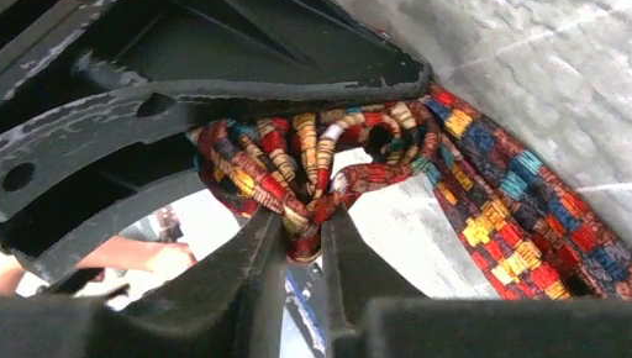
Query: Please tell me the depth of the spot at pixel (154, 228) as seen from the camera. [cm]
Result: Around 99.8 cm.
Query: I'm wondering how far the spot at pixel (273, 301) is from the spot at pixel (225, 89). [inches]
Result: I'd say 2.1 in.
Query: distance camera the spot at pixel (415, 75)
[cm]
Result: Close to 15.1 cm.
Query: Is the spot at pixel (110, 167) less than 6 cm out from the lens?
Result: No
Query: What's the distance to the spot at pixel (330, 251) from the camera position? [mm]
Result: The spot at pixel (330, 251) sits about 101 mm away.
